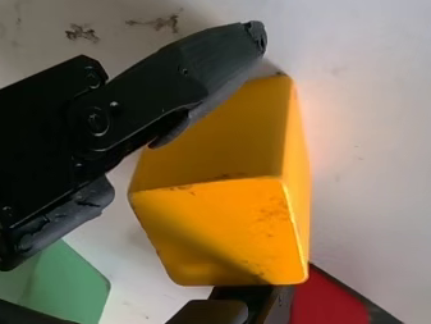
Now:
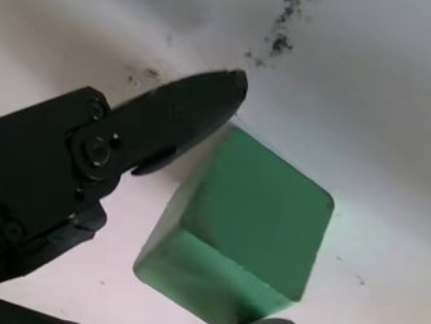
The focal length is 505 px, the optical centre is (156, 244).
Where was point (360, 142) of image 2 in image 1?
[97, 231]
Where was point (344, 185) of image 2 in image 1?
[101, 256]
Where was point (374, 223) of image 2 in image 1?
[129, 278]
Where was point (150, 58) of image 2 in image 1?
out of view
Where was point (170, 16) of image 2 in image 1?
out of view
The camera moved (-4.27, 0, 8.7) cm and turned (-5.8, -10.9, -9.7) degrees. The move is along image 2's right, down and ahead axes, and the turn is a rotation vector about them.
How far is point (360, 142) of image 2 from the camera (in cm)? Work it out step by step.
Match in image 1: (97, 231)
Lens distortion: small
With the camera's turn undone = (97, 231) rotated by (5.8, 10.9, 9.7) degrees = (200, 178)
Disparity in x = 200 − 360 = -160 px
Pixels from centre = 200 − 156 = 44 px
Depth = (focal length × move right − pixels from centre × move ahead) / disparity = (505 × (-4.27) − 44 × 8.7) / (-160) = (-2156.35 − 382.8) / (-160) = -2539.15 / (-160) = 15.9 cm
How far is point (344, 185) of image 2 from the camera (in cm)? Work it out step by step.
Match in image 1: (101, 256)
Lens distortion: small
With the camera's turn undone = (101, 256) rotated by (5.8, 10.9, 9.7) degrees = (200, 204)
Disparity in x = 200 − 344 = -144 px
Pixels from centre = 200 − 156 = 44 px
Depth = (focal length × move right − pixels from centre × move ahead) / disparity = (505 × (-4.27) − 44 × 8.7) / (-144) = (-2156.35 − 382.8) / (-144) = -2539.15 / (-144) = 17.6 cm
